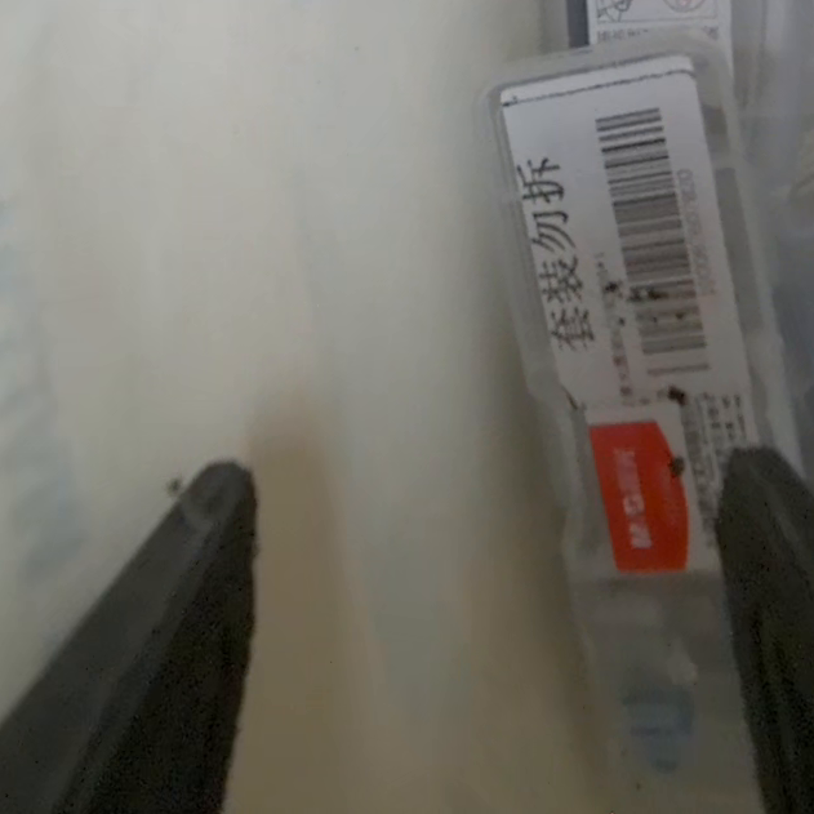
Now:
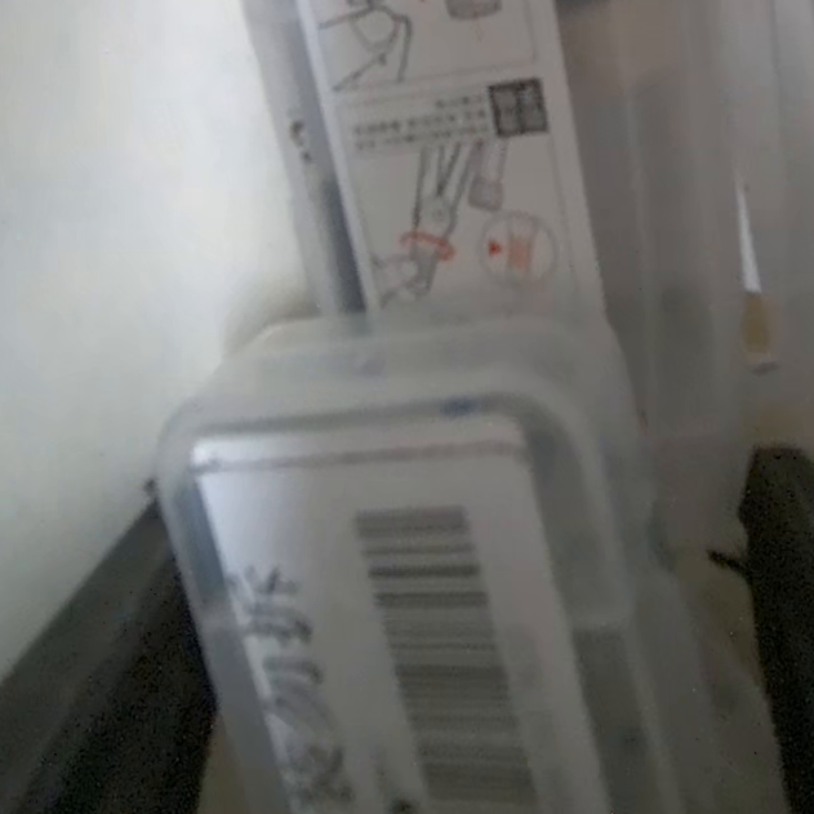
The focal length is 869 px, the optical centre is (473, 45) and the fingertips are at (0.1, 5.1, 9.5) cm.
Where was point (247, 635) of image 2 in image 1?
[524, 200]
